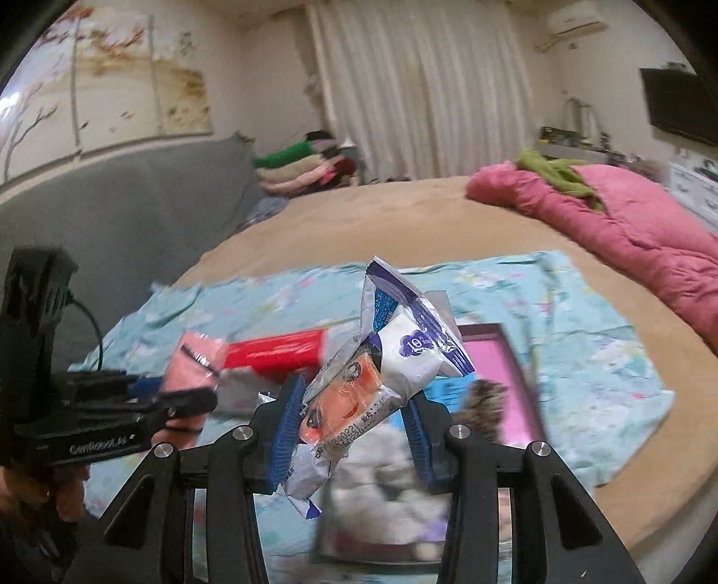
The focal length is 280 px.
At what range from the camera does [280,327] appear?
52.6 centimetres

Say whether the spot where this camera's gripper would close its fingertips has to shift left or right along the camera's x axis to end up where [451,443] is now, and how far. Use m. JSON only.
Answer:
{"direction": "right", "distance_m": 0.028}

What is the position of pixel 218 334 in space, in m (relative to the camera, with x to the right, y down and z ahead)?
(-0.285, 0.057, 0.533)

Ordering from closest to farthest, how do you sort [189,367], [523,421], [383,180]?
[189,367] → [523,421] → [383,180]

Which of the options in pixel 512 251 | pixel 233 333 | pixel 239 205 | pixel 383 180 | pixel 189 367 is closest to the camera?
pixel 189 367

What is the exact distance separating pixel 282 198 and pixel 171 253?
964mm

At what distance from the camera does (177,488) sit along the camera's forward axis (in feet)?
0.18

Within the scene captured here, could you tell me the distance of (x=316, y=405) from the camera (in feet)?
0.34

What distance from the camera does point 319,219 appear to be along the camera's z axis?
3.750 ft

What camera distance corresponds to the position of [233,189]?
55.10 inches

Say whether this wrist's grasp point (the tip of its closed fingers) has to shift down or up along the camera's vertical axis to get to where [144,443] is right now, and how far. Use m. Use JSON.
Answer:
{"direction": "down", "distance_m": 0.030}

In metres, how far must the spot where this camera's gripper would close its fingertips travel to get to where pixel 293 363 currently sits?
0.19

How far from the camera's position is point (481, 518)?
44 mm

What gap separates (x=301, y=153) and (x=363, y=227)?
1215 millimetres

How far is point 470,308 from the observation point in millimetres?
456

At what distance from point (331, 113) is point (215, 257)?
211.0cm

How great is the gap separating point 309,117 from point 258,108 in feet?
1.88

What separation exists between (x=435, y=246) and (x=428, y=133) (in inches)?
90.58

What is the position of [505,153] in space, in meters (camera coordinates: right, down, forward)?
(1.618, -1.647, 2.316)

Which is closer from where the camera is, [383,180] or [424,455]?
[424,455]

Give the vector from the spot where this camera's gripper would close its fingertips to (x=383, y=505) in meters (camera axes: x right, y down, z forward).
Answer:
(0.022, 0.116, 0.045)

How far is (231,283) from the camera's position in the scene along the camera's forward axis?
729 mm

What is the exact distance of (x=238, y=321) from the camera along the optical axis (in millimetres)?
566

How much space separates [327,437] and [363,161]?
9.353 ft

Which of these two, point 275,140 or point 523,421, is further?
point 275,140

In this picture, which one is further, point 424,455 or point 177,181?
point 177,181

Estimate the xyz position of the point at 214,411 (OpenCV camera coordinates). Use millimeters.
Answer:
(-208, 155, 356)
